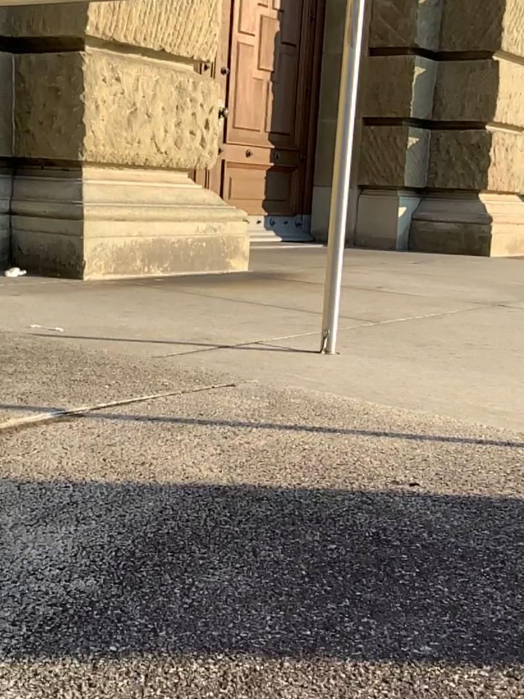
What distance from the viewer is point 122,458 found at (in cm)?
153

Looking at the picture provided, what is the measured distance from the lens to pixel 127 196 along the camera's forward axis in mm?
4650

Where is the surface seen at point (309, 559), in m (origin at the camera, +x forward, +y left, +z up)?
(1.18, -0.05, -0.23)

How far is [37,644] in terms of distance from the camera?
946mm

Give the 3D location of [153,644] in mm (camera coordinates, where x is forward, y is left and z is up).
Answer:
(954, 97, -265)

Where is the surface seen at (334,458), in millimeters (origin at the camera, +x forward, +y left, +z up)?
(1624, -110, -165)

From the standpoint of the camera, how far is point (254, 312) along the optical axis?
3748mm

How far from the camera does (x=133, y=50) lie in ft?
15.5

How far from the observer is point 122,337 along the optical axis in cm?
277

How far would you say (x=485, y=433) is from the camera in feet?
6.38

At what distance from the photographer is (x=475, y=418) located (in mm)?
2092

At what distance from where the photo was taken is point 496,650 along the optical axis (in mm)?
979
